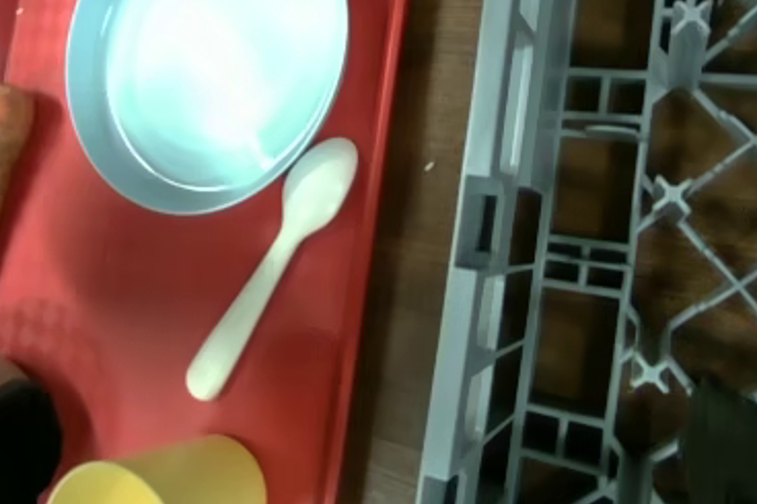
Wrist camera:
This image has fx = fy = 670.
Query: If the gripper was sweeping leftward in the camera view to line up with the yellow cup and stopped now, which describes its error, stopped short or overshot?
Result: stopped short
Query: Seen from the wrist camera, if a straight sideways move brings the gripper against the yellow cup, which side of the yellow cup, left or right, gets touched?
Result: right
